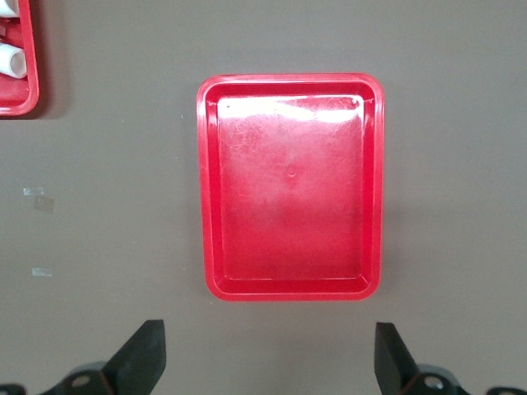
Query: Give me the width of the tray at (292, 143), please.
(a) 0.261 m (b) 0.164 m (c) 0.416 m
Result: a
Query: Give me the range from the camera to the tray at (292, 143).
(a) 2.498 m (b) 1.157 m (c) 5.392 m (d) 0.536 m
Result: d
